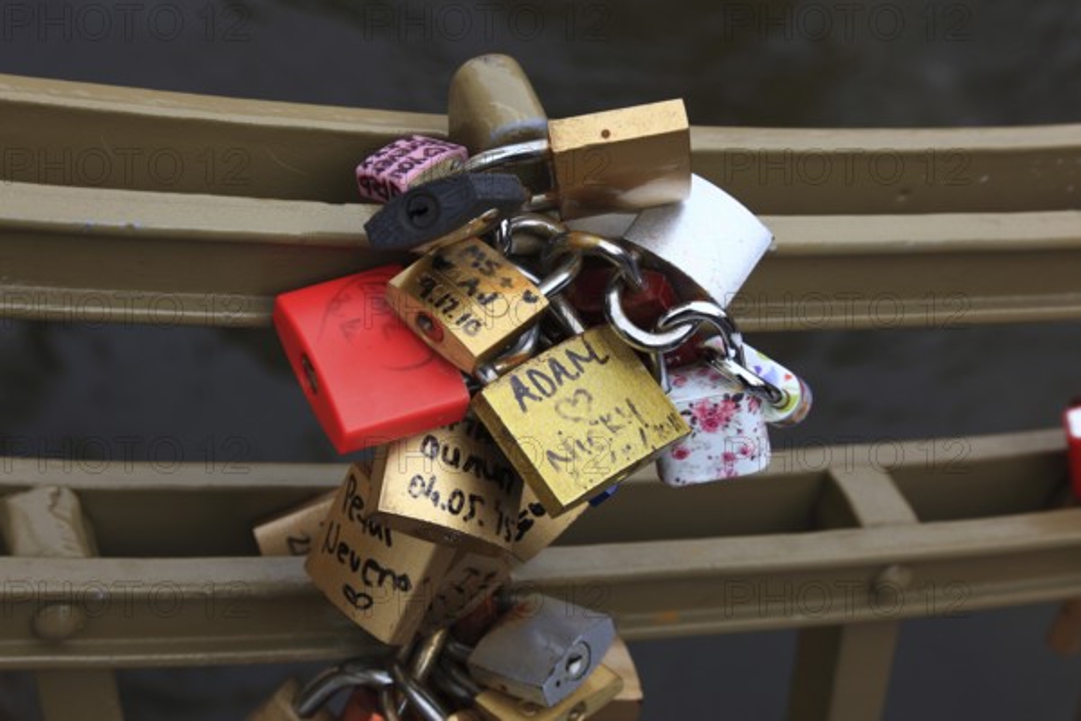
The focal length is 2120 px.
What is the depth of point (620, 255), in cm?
52.9
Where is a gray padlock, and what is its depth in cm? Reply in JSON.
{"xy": [692, 240], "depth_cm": 53.4}
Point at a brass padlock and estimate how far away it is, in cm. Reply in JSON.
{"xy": [609, 159], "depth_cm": 51.8}
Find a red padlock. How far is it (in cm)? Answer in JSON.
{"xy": [364, 363], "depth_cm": 51.7}
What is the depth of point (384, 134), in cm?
55.3
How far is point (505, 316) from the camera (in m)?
0.513
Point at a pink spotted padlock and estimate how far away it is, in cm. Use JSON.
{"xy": [714, 429], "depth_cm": 55.5}
